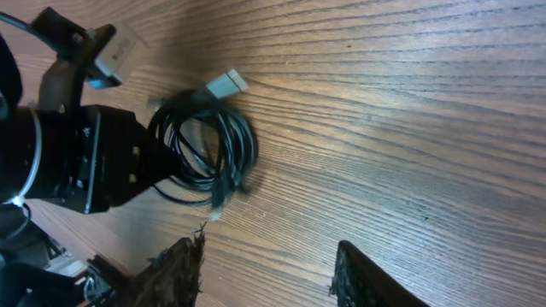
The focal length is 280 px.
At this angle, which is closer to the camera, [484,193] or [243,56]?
[484,193]

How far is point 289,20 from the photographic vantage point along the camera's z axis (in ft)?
0.702

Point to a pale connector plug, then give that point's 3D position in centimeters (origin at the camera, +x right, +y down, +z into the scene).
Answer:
(226, 83), at (-4.3, -6.6, 26.1)

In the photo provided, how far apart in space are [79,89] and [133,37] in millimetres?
55

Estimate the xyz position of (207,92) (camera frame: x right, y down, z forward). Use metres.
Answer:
(-0.066, -0.061, 0.278)

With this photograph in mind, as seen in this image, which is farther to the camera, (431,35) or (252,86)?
(252,86)

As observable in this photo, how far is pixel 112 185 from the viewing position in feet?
0.585

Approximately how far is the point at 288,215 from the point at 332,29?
0.162 meters

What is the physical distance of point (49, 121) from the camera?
0.552 feet

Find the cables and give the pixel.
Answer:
(213,157)

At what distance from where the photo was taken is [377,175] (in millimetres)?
206

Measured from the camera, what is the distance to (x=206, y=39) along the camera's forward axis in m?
0.263

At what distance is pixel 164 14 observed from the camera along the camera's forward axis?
0.936ft

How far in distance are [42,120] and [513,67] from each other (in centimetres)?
27.3

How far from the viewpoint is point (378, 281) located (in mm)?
66

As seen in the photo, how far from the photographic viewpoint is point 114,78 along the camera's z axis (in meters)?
0.196

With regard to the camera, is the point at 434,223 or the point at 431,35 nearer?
the point at 431,35

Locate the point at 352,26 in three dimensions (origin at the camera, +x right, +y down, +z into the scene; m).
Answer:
(0.055, -0.088, 0.190)

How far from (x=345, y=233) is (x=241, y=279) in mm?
153
